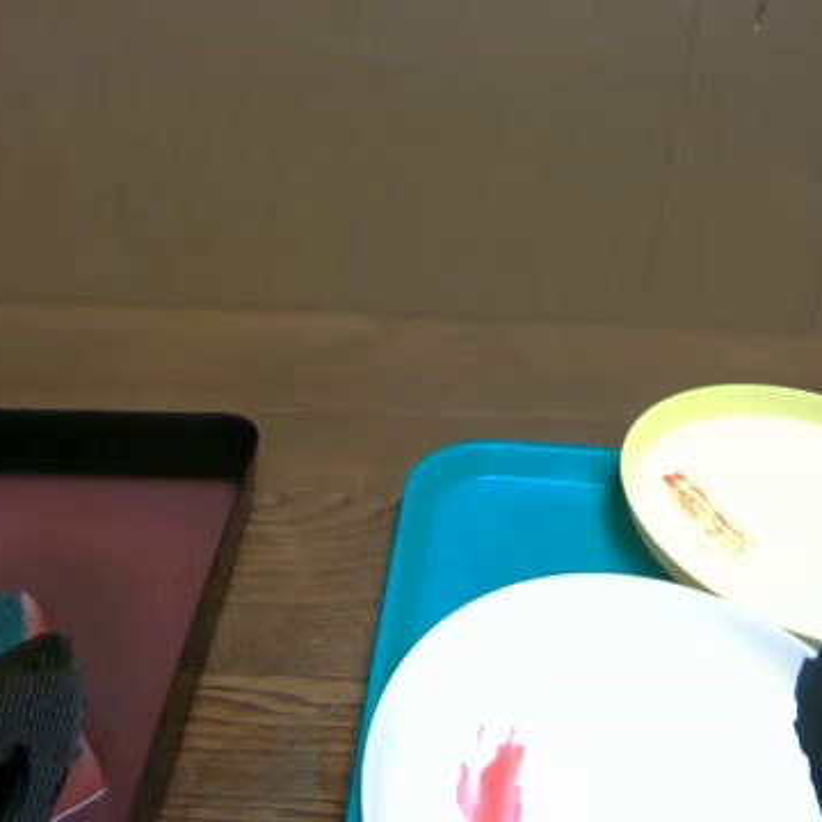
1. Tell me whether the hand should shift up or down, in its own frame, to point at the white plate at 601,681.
Down.
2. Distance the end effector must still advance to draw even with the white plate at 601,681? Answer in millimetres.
Around 144 millimetres.
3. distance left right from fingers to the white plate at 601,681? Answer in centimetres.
Right by 6.3 centimetres.
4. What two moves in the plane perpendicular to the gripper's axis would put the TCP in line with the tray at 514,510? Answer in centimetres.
Right by 3.8 centimetres / down by 14.7 centimetres.
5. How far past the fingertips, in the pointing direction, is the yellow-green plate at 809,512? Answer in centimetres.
Around 25.5 centimetres.
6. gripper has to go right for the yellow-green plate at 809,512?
Yes.
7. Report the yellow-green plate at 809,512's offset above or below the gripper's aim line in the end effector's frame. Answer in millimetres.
Down by 145 millimetres.
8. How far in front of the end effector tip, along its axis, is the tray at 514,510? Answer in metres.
Around 0.261 metres.
